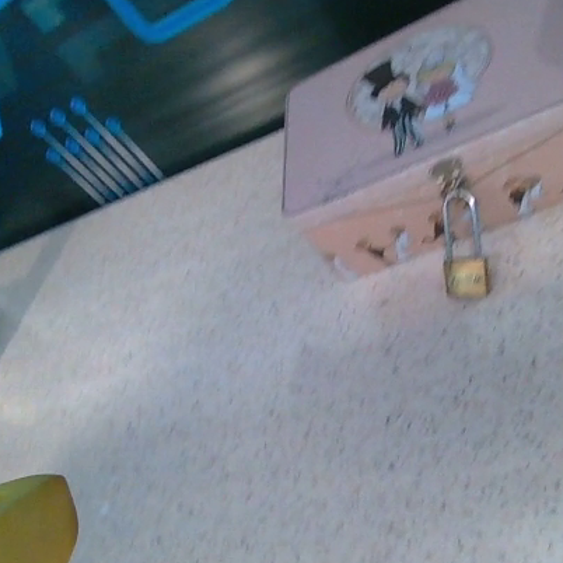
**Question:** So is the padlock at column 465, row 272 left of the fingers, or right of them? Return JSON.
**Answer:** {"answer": "right"}

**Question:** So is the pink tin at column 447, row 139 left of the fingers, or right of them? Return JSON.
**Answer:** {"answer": "right"}

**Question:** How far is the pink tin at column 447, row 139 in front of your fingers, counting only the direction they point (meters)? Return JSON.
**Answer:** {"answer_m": 0.303}

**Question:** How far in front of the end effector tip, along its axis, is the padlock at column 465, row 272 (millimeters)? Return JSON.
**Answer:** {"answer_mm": 280}

